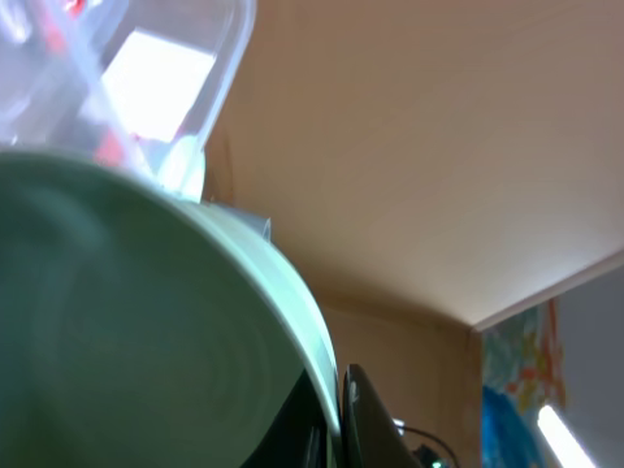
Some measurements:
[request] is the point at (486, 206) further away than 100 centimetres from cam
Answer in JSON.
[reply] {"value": false}
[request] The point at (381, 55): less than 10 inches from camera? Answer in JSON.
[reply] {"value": false}
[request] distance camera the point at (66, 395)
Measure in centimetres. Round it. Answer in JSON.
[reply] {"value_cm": 13}
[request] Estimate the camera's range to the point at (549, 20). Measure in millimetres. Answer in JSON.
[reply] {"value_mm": 427}
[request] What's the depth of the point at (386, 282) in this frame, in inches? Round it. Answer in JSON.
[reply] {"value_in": 45}
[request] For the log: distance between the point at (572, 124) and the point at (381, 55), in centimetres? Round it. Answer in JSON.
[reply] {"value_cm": 27}
